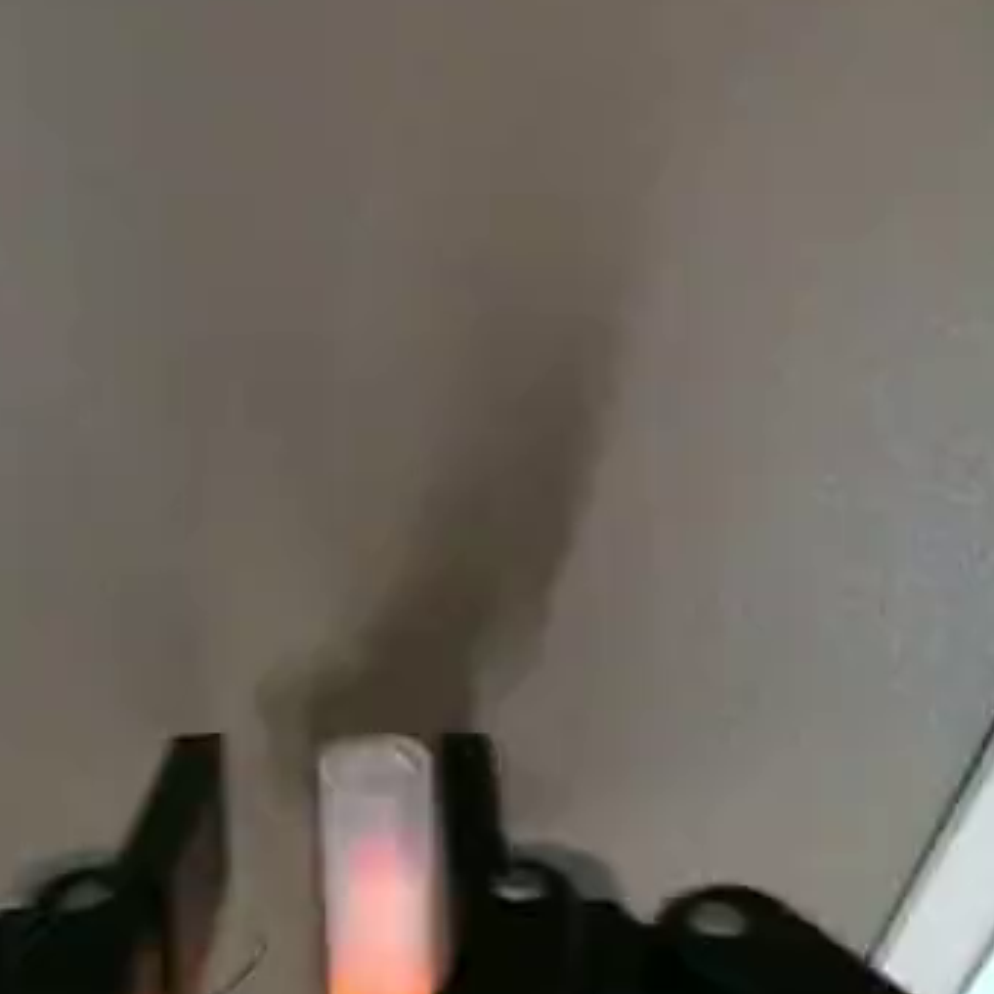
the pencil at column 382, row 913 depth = 0.167 m
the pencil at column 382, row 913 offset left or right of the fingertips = 0.006 m right
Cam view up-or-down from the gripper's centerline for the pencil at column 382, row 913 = down
